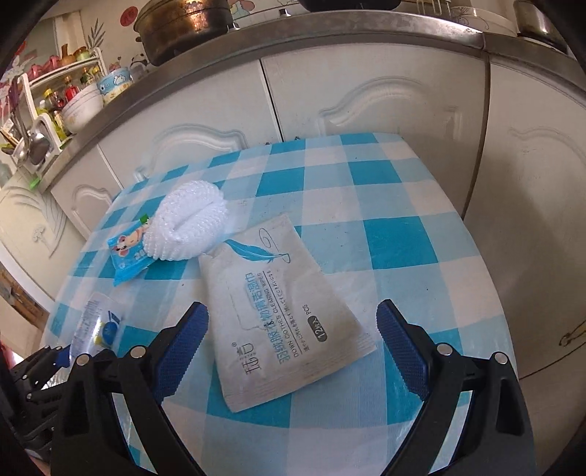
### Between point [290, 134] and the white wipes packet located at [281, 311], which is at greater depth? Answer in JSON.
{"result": "point [290, 134]"}

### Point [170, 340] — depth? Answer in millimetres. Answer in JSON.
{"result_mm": 74}

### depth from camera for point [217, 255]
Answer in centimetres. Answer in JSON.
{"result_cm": 17.8}

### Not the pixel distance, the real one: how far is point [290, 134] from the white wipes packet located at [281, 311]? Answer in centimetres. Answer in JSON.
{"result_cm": 31.5}

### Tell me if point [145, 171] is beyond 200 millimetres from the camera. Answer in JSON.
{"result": true}

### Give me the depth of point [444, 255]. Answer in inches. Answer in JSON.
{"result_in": 6.1}

